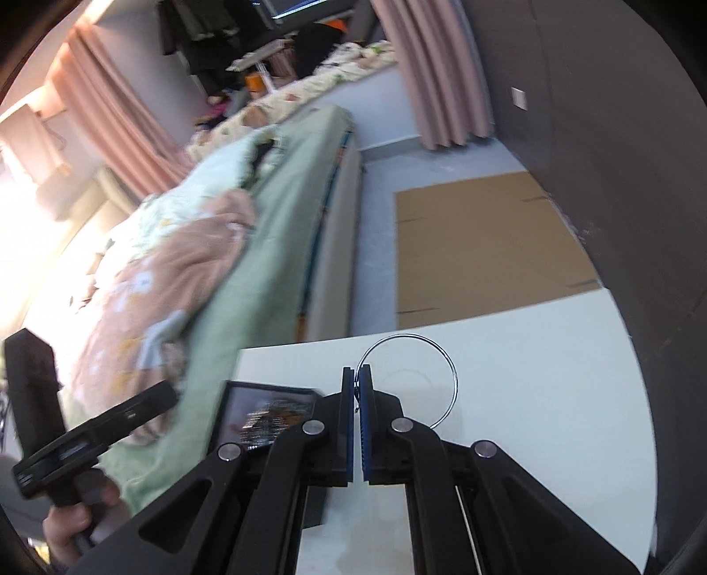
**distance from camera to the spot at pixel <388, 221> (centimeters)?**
In camera coordinates, the spot at pixel <388, 221> has a depth of 112.3 cm.

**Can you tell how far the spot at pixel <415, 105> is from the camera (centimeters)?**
The estimated depth of the spot at pixel <415, 105> from the camera is 110.6 cm.

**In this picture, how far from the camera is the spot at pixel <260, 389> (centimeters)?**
The camera is separated from the spot at pixel <260, 389> by 23.1 cm.

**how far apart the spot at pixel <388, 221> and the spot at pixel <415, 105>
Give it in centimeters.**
Measured point to point, the spot at pixel <388, 221> and the spot at pixel <415, 105> are 68.8 cm apart.

